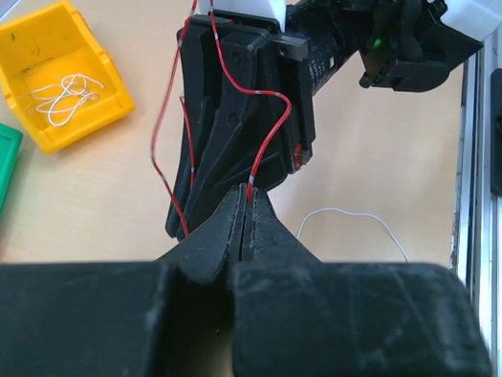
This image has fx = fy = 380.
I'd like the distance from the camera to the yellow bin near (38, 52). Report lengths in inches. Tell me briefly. The yellow bin near (38, 52) appears at a camera distance of 20.3 in.
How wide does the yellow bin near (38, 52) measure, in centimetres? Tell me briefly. The yellow bin near (38, 52) has a width of 11.9 cm.
